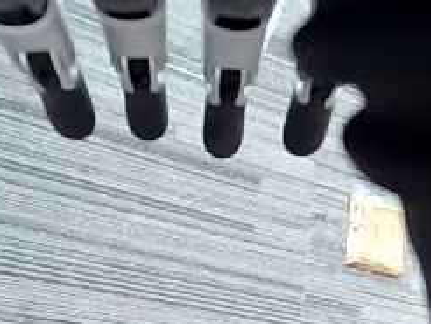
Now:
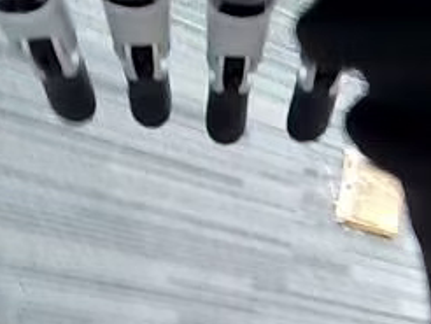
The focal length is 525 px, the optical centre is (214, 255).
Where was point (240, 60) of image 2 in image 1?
moved
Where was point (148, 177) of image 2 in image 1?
[169, 227]
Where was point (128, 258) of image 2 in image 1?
[153, 306]
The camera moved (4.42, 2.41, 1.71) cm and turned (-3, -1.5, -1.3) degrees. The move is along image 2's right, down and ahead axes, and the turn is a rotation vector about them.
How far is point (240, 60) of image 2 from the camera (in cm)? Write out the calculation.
In image 1: it moved, so can't triangulate
Estimated depth ≈ 17.1 cm
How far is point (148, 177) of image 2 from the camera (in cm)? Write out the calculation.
In image 1: (169, 227)
Lens distortion: small
With the camera's turn undone = (169, 227) rotated by (3, 1.5, 1.3) degrees = (184, 199)
Parallax in x = 184 - 148 = 36 px
Pixels from centre = 184 - 214 = -30 px
Depth = (focal length · move right - pixels from centre · move ahead) / parallax = (525 · 4.42 - (-30) · 1.71) / 36 = (2320.5 - (-51.3)) / 36 = 2371.8 / 36 = 65.9 cm
